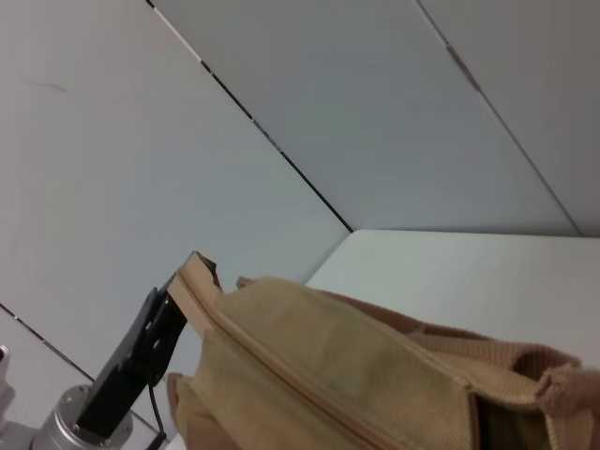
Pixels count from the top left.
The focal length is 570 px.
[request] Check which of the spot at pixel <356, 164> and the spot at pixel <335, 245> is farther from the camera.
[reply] the spot at pixel <335, 245>
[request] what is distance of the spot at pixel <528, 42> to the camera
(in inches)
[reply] 16.2 inches
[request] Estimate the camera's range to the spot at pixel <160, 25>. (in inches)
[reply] 30.7 inches
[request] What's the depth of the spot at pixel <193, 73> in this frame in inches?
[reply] 31.6 inches
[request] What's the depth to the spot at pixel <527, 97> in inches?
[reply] 17.7 inches
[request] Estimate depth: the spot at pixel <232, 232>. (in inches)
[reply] 32.8 inches
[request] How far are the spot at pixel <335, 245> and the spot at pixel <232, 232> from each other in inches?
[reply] 6.7 inches
